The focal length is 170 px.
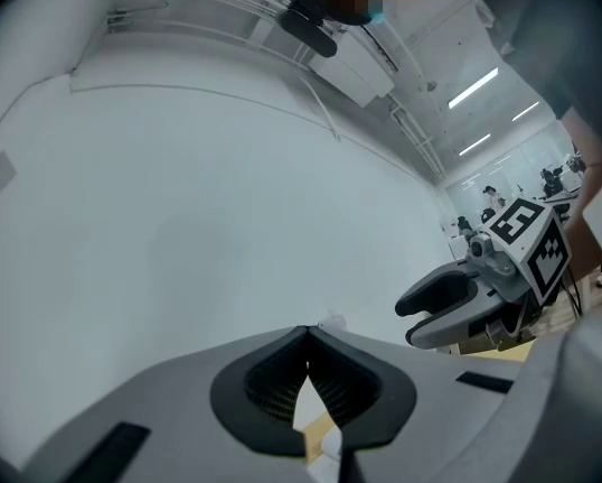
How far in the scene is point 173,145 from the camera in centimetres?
45.9

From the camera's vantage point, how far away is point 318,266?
1.941 feet

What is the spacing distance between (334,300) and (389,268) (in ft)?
1.57

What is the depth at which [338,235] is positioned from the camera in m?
0.72

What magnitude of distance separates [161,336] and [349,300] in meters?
0.59

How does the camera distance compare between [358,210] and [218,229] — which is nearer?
[218,229]

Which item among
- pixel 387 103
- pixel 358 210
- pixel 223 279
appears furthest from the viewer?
pixel 387 103

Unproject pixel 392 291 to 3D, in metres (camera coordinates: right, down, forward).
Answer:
(0.469, 0.261, 0.783)

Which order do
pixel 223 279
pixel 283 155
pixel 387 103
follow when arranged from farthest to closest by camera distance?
pixel 387 103
pixel 283 155
pixel 223 279

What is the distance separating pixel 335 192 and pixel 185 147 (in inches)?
27.15

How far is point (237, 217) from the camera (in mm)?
497

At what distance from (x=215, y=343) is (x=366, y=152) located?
1.80m

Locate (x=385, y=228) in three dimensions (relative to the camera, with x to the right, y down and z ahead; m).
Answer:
(0.546, -0.088, 1.018)

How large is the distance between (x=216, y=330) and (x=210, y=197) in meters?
0.37

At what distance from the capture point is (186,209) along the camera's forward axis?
16.48 inches

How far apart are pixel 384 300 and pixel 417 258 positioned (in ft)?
2.33

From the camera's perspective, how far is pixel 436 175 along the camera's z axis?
14.059 feet

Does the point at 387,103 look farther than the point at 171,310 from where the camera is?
Yes

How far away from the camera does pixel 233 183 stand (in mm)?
535

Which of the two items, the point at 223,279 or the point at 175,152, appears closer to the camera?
the point at 223,279

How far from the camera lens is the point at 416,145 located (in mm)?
2634

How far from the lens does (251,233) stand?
502mm

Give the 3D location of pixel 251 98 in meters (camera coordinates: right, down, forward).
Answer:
(-0.302, -0.854, 0.811)
